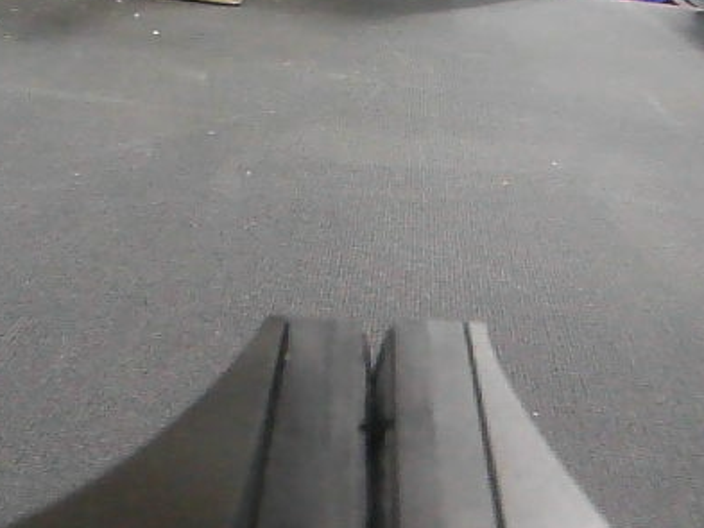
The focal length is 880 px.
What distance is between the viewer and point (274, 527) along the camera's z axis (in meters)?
0.078

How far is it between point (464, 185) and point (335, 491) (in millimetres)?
491

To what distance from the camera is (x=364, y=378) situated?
0.101 meters

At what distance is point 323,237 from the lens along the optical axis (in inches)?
18.62

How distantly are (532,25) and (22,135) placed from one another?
2.216ft

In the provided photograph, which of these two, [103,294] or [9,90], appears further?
[9,90]

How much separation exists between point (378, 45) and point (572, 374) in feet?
1.841

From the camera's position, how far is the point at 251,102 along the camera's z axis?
2.192 ft

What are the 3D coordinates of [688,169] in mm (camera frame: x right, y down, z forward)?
(244, -69, 641)

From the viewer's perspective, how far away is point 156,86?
68.0 cm

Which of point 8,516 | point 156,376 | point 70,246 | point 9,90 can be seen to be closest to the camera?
point 8,516

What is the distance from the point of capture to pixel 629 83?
2.789 ft

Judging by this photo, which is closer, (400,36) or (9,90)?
(9,90)

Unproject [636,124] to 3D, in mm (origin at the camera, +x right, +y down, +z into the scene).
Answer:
(238, -117, 734)

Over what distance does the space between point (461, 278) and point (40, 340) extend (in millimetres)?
202

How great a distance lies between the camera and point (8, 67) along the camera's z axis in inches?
26.96

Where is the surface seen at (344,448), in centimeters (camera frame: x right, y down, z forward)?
(-0.1, 1.8, 8.9)

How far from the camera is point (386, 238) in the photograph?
18.87 inches

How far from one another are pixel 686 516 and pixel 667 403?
0.219ft

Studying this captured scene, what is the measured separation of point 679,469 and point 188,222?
0.266 metres

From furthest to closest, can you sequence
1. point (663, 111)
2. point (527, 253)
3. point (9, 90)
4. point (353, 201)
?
point (663, 111) → point (9, 90) → point (353, 201) → point (527, 253)

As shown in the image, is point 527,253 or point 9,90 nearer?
point 527,253

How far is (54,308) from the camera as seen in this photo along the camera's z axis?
380 mm
